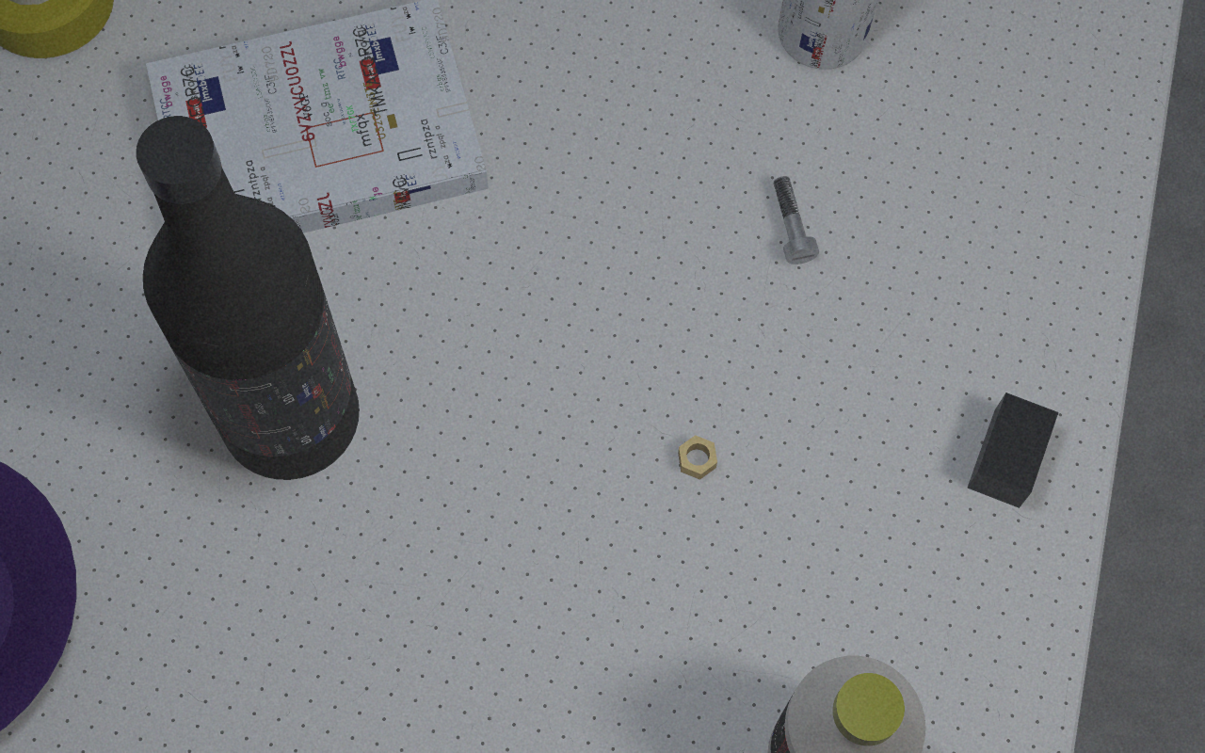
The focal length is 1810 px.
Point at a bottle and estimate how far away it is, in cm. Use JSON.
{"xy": [244, 311], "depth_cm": 78.1}
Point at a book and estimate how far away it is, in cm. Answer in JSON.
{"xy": [334, 115], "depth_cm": 102.3}
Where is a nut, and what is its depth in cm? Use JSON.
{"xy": [698, 445], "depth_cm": 97.1}
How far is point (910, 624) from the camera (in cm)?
94.4
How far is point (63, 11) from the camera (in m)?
1.03
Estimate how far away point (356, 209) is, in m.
1.01
